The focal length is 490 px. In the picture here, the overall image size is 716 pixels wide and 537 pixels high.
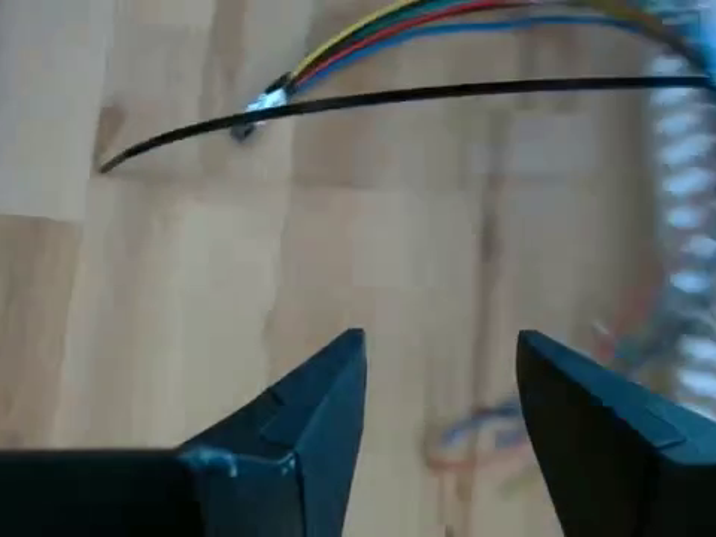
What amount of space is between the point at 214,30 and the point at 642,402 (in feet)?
0.754

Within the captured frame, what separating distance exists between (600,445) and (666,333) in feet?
0.582

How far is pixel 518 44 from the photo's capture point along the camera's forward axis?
0.223m

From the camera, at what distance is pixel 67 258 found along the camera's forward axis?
217 mm

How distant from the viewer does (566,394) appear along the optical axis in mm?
77

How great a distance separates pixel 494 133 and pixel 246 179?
11.5 cm

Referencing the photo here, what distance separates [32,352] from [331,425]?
0.194 meters

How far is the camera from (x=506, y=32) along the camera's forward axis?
0.733 ft

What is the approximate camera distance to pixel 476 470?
0.676 ft

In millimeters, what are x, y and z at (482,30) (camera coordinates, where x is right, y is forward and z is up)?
(59, 224, 113)

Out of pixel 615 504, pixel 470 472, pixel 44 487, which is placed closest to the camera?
pixel 44 487

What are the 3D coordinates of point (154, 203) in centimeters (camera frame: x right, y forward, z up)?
(-8.8, 21.8, 2.8)

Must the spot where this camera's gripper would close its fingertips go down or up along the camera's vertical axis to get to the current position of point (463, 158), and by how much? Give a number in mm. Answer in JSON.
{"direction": "up", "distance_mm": 69}

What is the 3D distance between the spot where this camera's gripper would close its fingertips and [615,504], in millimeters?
49

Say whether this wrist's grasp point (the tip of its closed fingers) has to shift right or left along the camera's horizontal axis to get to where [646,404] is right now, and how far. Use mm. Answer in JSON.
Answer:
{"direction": "right", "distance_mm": 22}

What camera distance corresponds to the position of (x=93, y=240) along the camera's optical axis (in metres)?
0.217

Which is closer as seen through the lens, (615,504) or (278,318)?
(615,504)

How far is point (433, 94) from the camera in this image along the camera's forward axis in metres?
0.221

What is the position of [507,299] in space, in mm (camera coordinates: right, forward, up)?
(68, 212, -14)

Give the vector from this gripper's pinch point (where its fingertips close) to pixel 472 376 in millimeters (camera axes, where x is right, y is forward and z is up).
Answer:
(31, 102, -29)

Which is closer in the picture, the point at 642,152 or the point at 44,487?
the point at 44,487

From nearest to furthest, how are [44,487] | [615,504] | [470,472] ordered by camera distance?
[44,487]
[615,504]
[470,472]

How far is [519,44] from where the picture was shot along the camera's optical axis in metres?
0.223

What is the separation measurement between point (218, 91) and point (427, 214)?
109 millimetres

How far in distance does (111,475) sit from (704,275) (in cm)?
25.2

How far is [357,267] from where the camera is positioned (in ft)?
0.704
